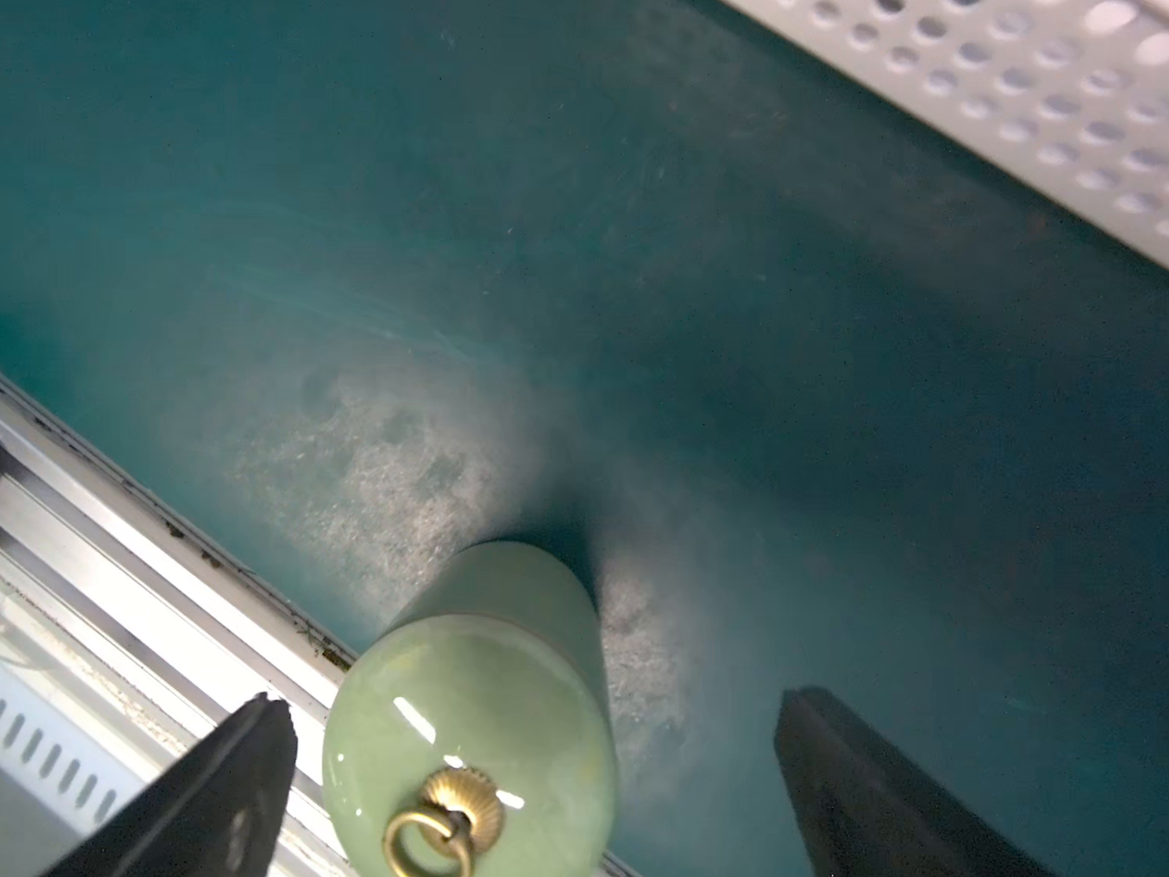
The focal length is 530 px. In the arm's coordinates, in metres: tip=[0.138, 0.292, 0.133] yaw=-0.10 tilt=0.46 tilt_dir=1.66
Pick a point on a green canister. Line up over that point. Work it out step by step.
Green canister: at (474, 721)
Where the gripper would land: (562, 638)
Error right in the image ≈ -0.021 m
Error up in the image ≈ -0.014 m
Image right, in the arm's axes = (cos(yaw), sin(yaw)) = (cos(-0.10), sin(-0.10)) = (0.995, -0.100)
Image up, in the arm's axes = (-sin(yaw), cos(yaw)) = (0.100, 0.995)
Move = error right × image right + error up × image up = -0.021 × (0.995, -0.100) + (-0.014) × (0.100, 0.995) = (-0.022, -0.012) m
Target = tip + move = (0.138, 0.292) + (-0.022, -0.012) = (0.116, 0.280) m
Distance to move = √((-0.022)² + (-0.012)²) = 0.025 m
Lined up before moving (within 0.02 m)? 0.025 ≥ 0.02, so no
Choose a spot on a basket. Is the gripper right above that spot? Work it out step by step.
Basket: at (1077, 111)
Where the gripper would land: (562, 638)
Error right in the image ≈ 0.158 m
Error up in the image ≈ 0.146 m
Image right, in the arm's axes = (cos(yaw), sin(yaw)) = (cos(-0.10), sin(-0.10)) = (0.995, -0.100)
Image up, in the arm's axes = (-sin(yaw), cos(yaw)) = (0.100, 0.995)
Move = error right × image right + error up × image up = 0.158 × (0.995, -0.100) + 0.146 × (0.100, 0.995) = (0.172, 0.129) m
Target = tip + move = (0.138, 0.292) + (0.172, 0.129) = (0.310, 0.421) m
Distance to move = √(0.172² + 0.129²) = 0.215 m
Lined up (within 0.02 m)? 0.215 ≥ 0.02, so no
